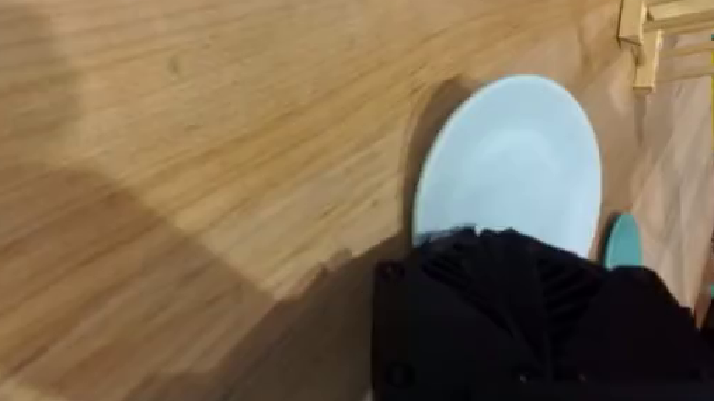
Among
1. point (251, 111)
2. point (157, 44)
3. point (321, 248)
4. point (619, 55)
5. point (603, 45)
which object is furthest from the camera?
point (619, 55)

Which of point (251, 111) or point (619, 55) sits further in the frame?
point (619, 55)

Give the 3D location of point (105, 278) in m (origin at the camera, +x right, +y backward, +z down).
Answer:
(-0.053, -0.108, 0.016)

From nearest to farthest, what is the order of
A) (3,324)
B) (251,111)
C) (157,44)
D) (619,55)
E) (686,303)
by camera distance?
(3,324), (157,44), (251,111), (619,55), (686,303)

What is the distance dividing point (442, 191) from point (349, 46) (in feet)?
0.22

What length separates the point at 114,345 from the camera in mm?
110

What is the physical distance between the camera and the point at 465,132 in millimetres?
201

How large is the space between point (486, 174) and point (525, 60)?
4.01 inches

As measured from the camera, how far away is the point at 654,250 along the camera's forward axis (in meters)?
0.54

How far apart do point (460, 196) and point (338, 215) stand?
0.06 m

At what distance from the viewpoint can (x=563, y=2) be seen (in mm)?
318

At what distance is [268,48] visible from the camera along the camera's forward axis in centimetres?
14.0

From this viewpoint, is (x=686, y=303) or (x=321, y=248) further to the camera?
(x=686, y=303)

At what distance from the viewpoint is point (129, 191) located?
0.367ft

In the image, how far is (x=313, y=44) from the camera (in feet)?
0.50

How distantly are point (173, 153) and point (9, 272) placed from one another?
1.60 inches

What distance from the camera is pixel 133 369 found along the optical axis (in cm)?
11.3

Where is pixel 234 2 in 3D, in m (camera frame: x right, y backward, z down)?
(-0.031, -0.132, -0.051)

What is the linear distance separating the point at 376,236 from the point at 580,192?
4.06 inches

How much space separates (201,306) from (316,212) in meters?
0.04

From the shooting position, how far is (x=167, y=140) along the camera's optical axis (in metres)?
0.12

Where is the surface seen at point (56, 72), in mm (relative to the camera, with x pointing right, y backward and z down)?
(-59, -100, -25)

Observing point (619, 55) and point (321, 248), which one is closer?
point (321, 248)
